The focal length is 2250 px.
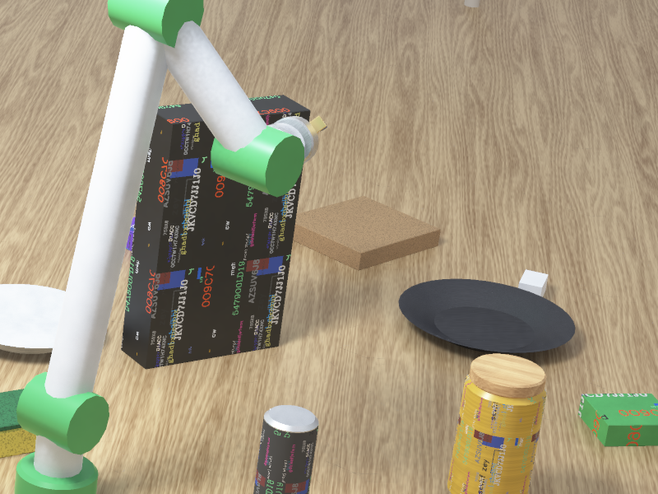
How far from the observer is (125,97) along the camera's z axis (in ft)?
6.875

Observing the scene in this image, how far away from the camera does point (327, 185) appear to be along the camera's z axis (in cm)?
315.6

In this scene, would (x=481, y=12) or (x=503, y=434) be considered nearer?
(x=503, y=434)

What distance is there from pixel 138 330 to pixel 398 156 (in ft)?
2.880

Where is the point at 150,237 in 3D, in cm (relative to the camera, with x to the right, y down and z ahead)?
(-19.7, -1.0, 247.9)

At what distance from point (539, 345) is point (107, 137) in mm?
784

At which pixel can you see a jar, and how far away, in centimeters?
(498, 426), 227.1 centimeters

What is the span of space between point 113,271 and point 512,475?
0.470 metres

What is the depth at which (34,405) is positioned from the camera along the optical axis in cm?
216.6

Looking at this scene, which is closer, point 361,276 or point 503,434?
point 503,434

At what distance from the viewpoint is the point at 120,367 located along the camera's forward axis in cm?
251.7

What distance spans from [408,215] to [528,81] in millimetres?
803

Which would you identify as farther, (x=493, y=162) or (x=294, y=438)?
(x=493, y=162)

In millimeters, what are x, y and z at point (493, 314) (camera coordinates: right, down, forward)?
(204, 84, 2790)

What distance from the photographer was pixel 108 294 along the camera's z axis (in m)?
2.143

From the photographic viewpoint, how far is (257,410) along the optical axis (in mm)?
2462

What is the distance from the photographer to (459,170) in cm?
328.8

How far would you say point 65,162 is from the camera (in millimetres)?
3102
